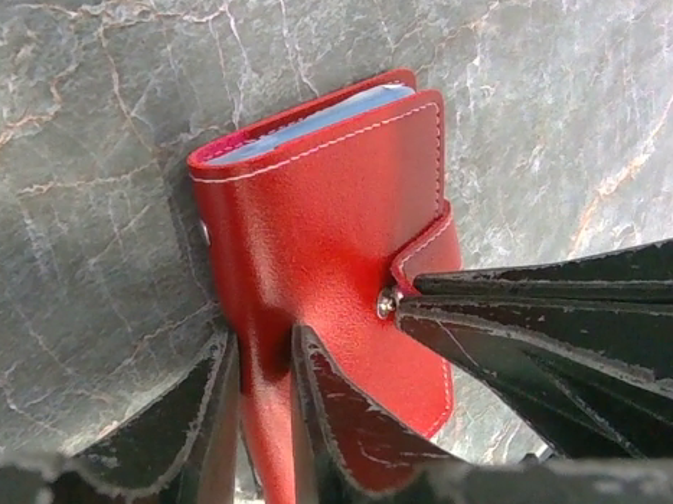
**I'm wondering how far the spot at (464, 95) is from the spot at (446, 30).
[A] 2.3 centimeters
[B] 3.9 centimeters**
A

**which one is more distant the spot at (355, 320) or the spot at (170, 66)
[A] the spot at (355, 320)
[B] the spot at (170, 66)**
A

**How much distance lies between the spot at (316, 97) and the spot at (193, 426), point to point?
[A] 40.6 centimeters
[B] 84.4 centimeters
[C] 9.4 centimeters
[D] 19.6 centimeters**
C

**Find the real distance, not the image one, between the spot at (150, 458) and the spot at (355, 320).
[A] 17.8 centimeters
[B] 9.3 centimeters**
B

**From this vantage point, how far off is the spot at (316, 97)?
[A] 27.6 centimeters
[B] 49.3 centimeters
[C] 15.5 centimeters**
C

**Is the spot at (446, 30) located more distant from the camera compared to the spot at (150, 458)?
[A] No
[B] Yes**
B

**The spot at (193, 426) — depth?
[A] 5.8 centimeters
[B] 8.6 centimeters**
B

